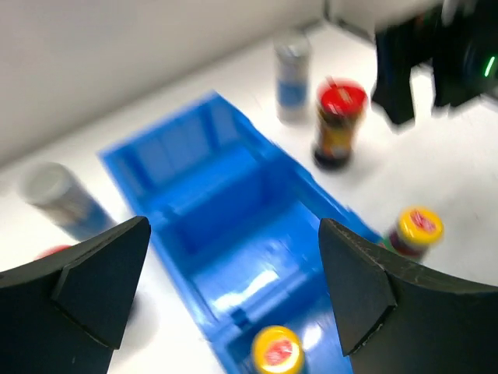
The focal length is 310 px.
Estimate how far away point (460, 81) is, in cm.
27.0
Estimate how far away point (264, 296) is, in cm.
30.1
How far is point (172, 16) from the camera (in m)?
0.606
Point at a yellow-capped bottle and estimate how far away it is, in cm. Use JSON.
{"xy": [277, 348], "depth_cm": 20.0}
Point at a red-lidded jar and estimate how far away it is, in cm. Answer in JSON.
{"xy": [341, 97], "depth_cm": 42.0}
